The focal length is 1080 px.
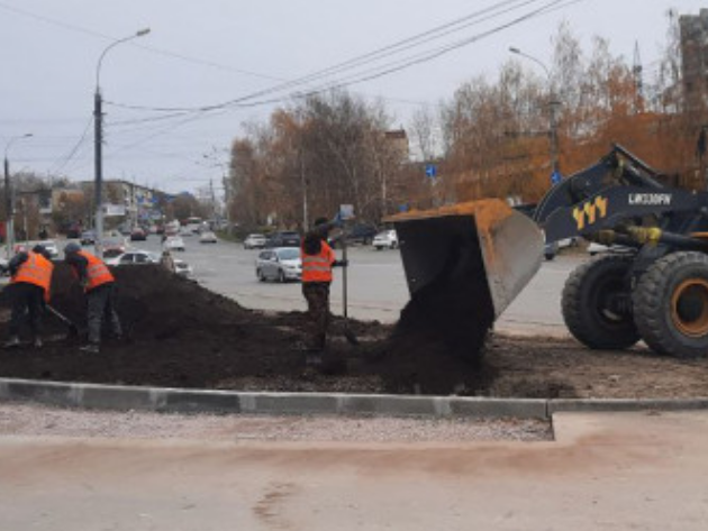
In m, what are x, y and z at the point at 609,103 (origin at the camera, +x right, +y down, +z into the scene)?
(12.51, -7.93, 52.33)

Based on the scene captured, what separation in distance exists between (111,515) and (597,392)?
5.15 metres

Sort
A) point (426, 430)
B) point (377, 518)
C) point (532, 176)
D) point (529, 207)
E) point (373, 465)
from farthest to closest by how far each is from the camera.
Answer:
point (532, 176) > point (529, 207) > point (426, 430) > point (373, 465) > point (377, 518)

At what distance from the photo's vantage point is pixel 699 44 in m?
51.5

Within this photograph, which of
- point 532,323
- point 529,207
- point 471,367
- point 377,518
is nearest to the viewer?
point 377,518

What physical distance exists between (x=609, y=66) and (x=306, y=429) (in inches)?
1974

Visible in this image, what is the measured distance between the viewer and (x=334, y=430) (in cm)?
919

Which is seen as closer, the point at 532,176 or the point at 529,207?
the point at 529,207

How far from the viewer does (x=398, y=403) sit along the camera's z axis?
9747 millimetres

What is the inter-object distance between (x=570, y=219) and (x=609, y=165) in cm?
96

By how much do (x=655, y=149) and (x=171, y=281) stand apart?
3392 centimetres

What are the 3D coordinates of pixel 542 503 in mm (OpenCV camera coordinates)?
(1149, 1456, 6474)

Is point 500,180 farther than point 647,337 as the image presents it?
Yes

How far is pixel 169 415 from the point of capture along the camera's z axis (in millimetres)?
10208

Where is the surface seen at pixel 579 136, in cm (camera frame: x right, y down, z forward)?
(1137, -652, 5400)

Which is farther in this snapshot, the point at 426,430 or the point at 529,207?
the point at 529,207

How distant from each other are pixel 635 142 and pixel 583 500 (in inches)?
1786

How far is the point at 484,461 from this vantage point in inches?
302

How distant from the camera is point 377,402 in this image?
9.78 metres

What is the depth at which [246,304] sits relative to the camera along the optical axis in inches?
1104

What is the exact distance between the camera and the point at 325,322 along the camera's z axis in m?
11.9

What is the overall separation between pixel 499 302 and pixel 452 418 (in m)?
1.93

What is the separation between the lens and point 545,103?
59.5 m
